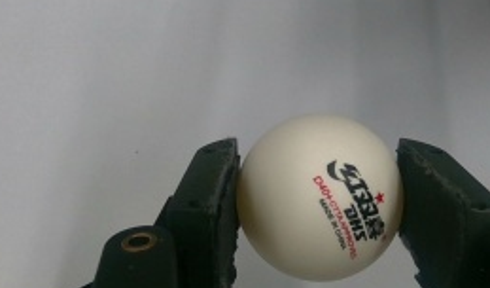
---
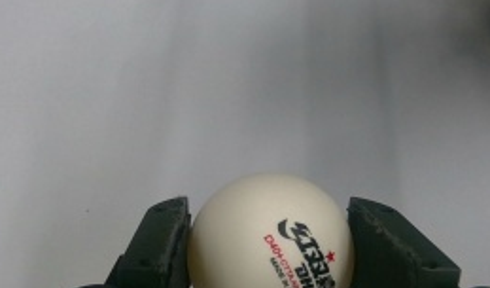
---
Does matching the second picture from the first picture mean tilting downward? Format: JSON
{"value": "no"}
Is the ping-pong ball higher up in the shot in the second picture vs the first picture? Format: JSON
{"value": "no"}
